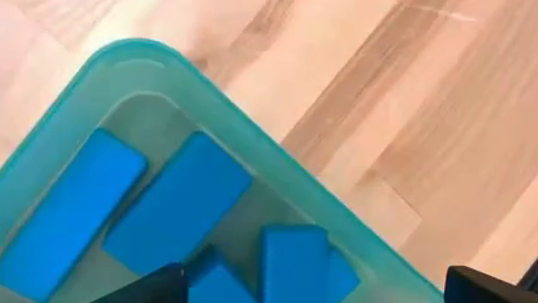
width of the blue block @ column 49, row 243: 2.4 centimeters
